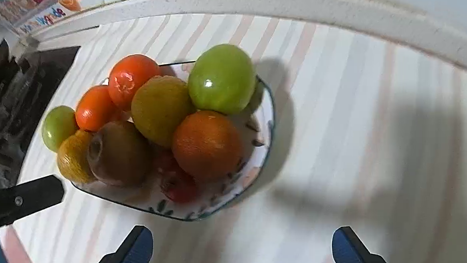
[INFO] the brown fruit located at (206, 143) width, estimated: 5 centimeters
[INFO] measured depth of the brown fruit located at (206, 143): 17 centimeters
